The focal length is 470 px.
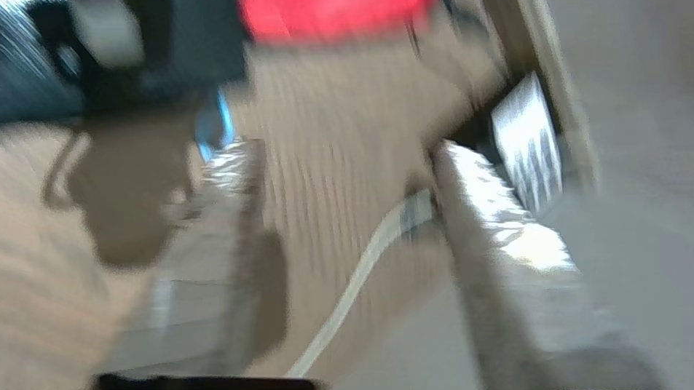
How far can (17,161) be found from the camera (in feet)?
1.273

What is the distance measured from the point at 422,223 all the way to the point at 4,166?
19.27 inches

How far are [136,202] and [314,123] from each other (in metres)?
0.204

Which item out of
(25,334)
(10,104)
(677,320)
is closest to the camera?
(10,104)

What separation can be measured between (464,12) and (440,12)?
0.104ft

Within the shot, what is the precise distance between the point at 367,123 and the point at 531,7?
209mm

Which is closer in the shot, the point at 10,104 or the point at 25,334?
the point at 10,104

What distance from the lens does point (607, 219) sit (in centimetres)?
68.0

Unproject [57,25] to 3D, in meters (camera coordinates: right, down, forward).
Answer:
(-0.161, -0.095, 0.247)

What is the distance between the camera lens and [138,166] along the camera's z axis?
1.445 feet

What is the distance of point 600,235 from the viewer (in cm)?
67.1

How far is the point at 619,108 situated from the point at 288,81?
35.2 cm

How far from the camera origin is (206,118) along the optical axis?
0.455 metres

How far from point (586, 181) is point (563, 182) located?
1.34 inches

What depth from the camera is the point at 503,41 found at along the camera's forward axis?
562mm

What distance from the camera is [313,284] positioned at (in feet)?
2.001

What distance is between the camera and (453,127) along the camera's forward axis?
2.022 feet

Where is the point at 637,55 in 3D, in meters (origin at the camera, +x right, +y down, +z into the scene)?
(0.264, -0.128, 0.444)

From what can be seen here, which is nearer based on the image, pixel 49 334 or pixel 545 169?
pixel 49 334

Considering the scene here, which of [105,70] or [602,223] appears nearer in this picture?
[105,70]

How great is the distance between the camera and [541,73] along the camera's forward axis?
562 mm

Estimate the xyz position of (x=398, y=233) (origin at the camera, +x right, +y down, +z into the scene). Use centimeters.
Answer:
(6.9, 5.3, 64.9)

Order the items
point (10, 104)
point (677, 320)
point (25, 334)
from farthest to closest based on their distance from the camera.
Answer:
point (677, 320), point (25, 334), point (10, 104)
